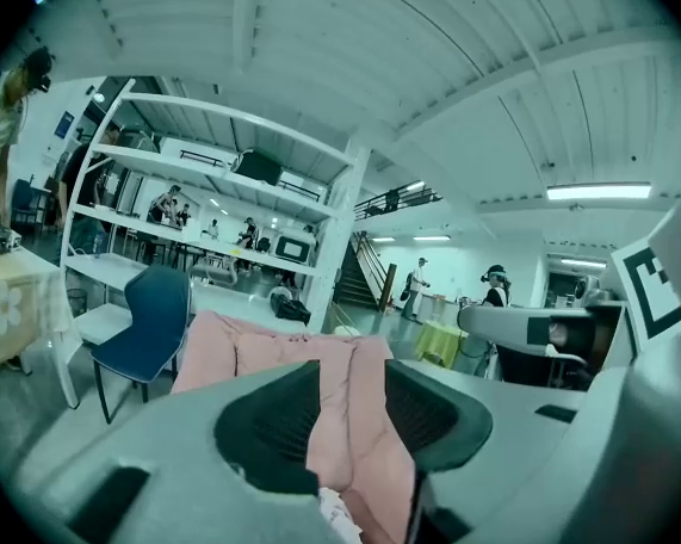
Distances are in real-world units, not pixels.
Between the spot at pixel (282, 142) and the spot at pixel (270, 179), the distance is 34.4 cm.
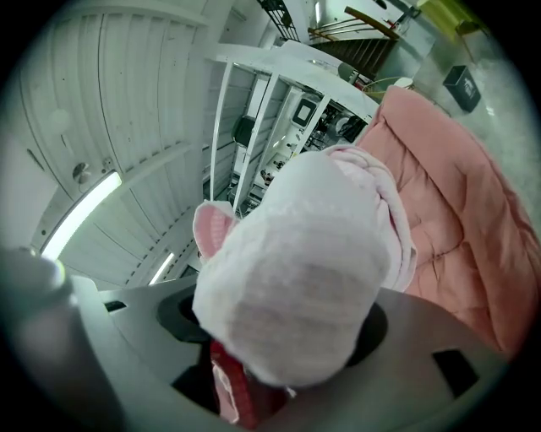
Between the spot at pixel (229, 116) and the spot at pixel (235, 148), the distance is 65.9 cm.
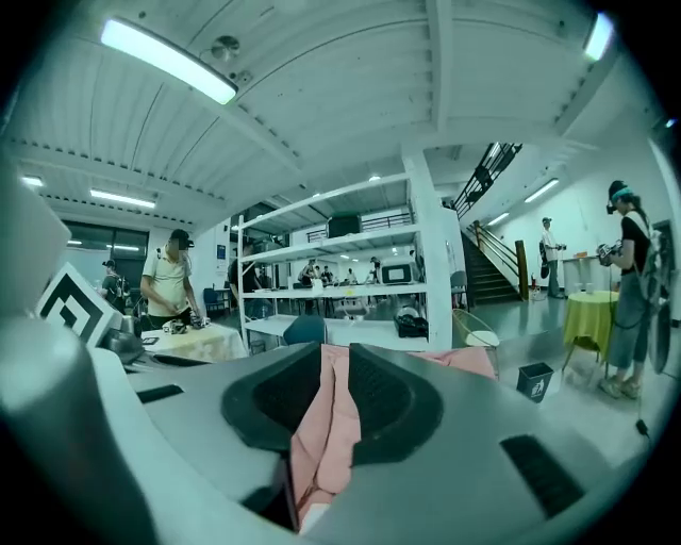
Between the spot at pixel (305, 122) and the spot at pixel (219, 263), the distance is 434.8 cm.
